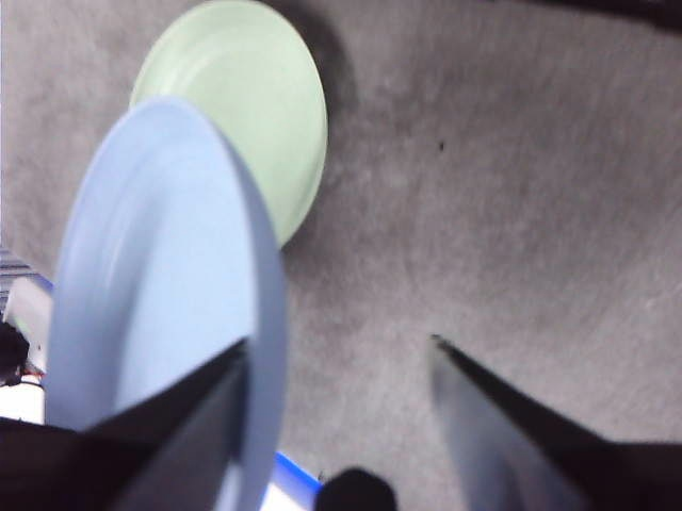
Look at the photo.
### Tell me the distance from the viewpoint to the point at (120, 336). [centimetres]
25.4 cm

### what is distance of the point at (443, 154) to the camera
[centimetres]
30.6 cm

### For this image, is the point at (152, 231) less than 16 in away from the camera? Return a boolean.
true

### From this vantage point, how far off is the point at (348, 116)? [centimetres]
33.7 cm

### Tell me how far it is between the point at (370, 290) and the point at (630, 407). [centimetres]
16.6 cm

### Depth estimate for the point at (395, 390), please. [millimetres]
328 mm

